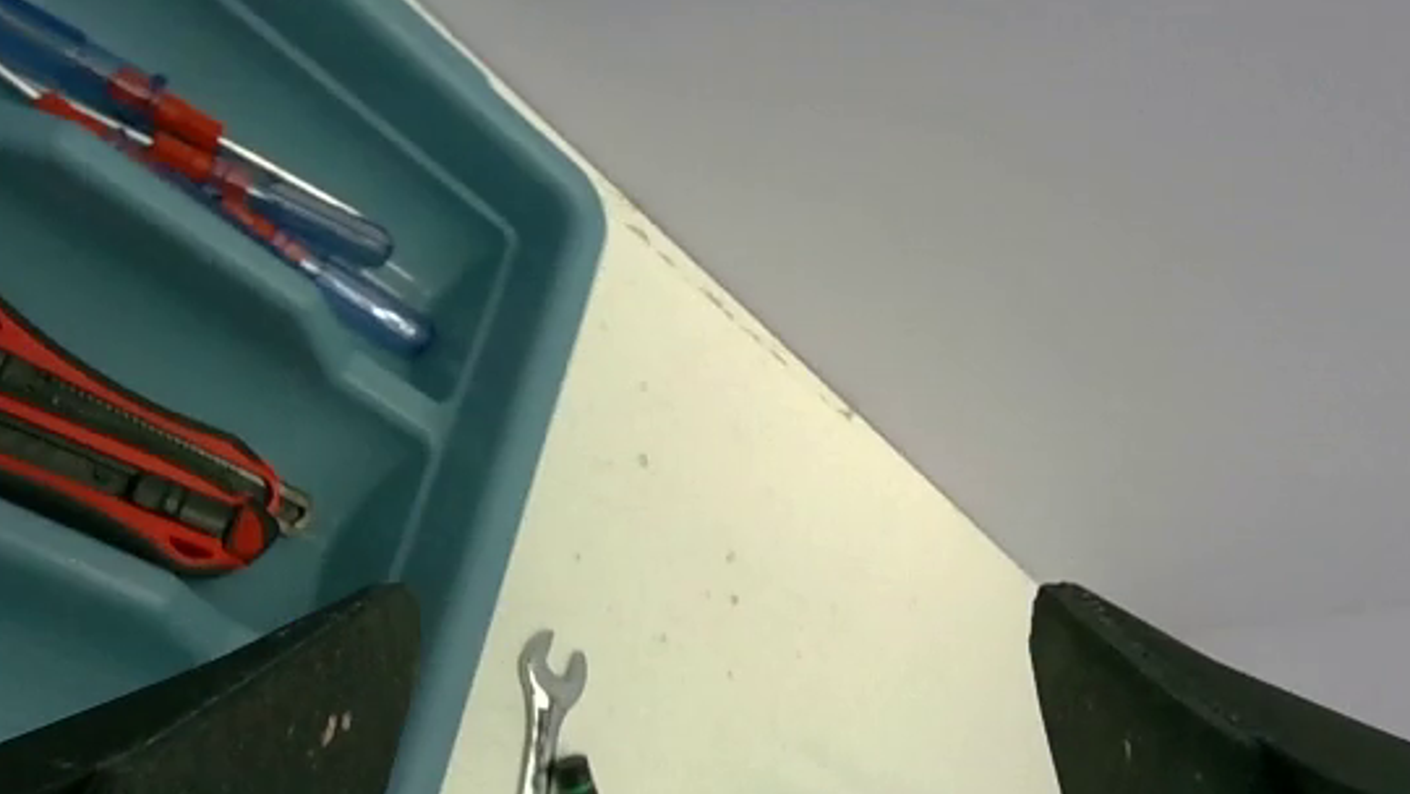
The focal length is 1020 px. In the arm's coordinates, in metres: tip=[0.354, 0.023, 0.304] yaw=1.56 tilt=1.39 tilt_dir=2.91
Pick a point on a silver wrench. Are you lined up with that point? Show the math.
Silver wrench: at (549, 696)
Spot straight below the gripper: (19, 774)
Error right in the picture ≈ 0.214 m
Error up in the picture ≈ 0.059 m
Picture right, in the arm's axes = (cos(yaw), sin(yaw)) = (cos(1.56), sin(1.56)) = (0.011, 1.000)
Picture up, in the arm's axes = (-sin(yaw), cos(yaw)) = (-1.000, 0.011)
Move = error right × picture right + error up × picture up = 0.214 × (0.011, 1.000) + 0.059 × (-1.000, 0.011) = (-0.057, 0.215) m
Goal = tip + move = (0.354, 0.023) + (-0.057, 0.215) = (0.297, 0.238) m
Distance to move = √((-0.057)² + 0.215²) = 0.222 m
Lined up (within 0.02 m)? 0.222 ≥ 0.02, so no
